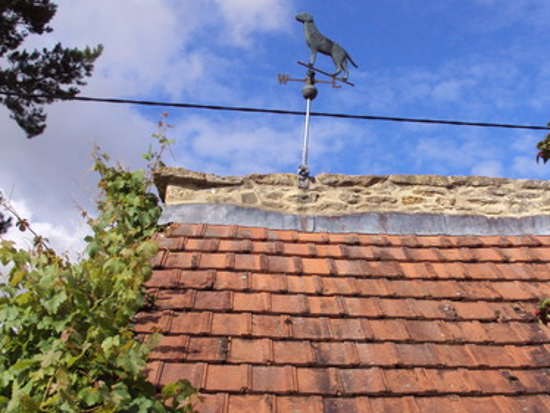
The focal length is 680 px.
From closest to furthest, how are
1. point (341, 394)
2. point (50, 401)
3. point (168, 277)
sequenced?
point (50, 401) → point (341, 394) → point (168, 277)

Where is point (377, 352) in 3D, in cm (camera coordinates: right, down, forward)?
(56, 80, 368)

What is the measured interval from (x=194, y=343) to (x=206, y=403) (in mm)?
498

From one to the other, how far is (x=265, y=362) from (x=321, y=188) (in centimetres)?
214

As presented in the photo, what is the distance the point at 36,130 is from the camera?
1260cm

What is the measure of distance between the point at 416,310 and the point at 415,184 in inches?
64.4

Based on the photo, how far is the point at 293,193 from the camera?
5.38m

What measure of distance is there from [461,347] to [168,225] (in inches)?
90.3

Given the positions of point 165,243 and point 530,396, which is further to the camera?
point 165,243

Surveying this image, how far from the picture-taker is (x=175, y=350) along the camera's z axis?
11.7 feet

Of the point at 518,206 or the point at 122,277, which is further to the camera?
the point at 518,206

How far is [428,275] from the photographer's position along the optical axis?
4555 millimetres

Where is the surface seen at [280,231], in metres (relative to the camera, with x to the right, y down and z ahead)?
(0.04, 0.19, 5.11)

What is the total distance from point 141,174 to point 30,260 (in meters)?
1.57

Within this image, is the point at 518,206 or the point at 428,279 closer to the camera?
the point at 428,279

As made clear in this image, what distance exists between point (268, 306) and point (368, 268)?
91 cm

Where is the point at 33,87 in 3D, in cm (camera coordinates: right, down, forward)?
(-420, -206, 1213)

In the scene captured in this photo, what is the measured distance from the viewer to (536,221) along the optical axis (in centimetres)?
534

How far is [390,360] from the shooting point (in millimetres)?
3601

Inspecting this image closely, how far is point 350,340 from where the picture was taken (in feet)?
12.4

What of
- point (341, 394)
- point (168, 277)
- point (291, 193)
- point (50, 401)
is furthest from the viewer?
point (291, 193)

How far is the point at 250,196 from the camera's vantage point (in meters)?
5.35

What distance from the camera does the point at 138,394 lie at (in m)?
2.94
